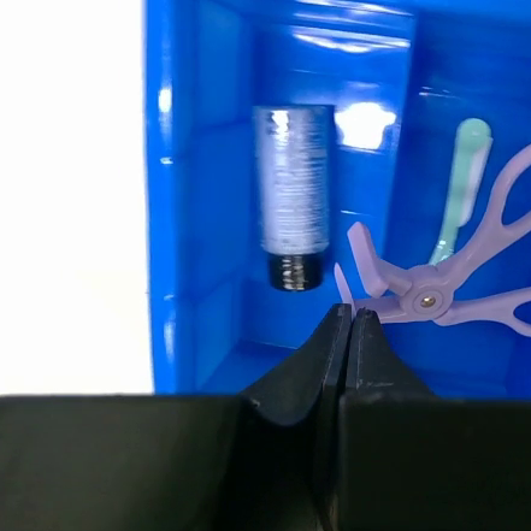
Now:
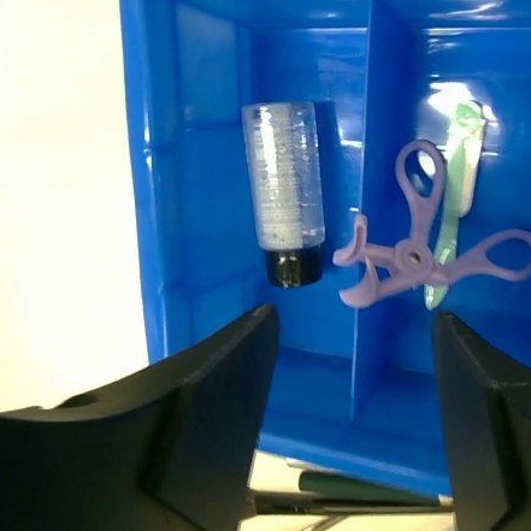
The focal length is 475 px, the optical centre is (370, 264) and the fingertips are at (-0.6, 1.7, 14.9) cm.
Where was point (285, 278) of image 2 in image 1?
[288, 282]
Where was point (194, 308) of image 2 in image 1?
[198, 314]
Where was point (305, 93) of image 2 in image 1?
[304, 94]
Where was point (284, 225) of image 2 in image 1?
[296, 231]
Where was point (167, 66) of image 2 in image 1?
[189, 66]
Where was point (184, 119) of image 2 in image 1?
[200, 120]
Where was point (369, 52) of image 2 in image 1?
[409, 75]
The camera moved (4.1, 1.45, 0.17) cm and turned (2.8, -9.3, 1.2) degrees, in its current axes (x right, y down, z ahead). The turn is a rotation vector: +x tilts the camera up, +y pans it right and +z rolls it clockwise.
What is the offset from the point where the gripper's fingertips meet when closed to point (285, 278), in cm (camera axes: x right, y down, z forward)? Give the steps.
In image 1: (288, 282)
Lens distortion: small
Without the rotation = (288, 282) rotated by (-2.8, 9.3, -1.2) degrees = (366, 306)
Disparity in x = 366 - 285 = 81 px
Pixels from centre = 366 - 370 = -4 px
Depth = (focal length * move right - pixels from centre * move ahead) / disparity = (475 * 4.1 - (-4) * 0.17) / 81 = (1947.5 - (-0.68)) / 81 = 1948.18 / 81 = 24.1 cm
Right of the camera = (x - centre x) * depth / focal length = (285 - 370) * 24.1 / 475 = -4.3 cm
Down from the camera = (y - centre y) * depth / focal length = (278 - 264) * 24.1 / 475 = 0.7 cm
Offset = (right, down, depth) - fingertips = (-4.3, 0.7, 24.1) - (-0.6, 1.7, 14.9) = (-3.7, -1.0, 9.2) cm
Between the fingers? no
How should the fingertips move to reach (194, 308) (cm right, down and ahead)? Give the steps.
In image 1: (198, 314)
Lens distortion: small
Without the rotation = (198, 314) rotated by (-2.8, 9.3, -1.2) degrees = (282, 338)
Disparity in x = 282 - 194 = 88 px
Pixels from centre = 282 - 370 = -88 px
Depth = (focal length * move right - pixels from centre * move ahead) / disparity = (475 * 4.1 - (-88) * 0.17) / 88 = (1947.5 - (-14.96)) / 88 = 1962.46 / 88 = 22.3 cm
Right of the camera = (x - centre x) * depth / focal length = (194 - 370) * 22.3 / 475 = -8.3 cm
Down from the camera = (y - centre y) * depth / focal length = (308 - 264) * 22.3 / 475 = 2.1 cm
Offset = (right, down, depth) - fingertips = (-8.3, 2.1, 22.3) - (-0.6, 1.7, 14.9) = (-7.7, 0.4, 7.4) cm
Between the fingers? no
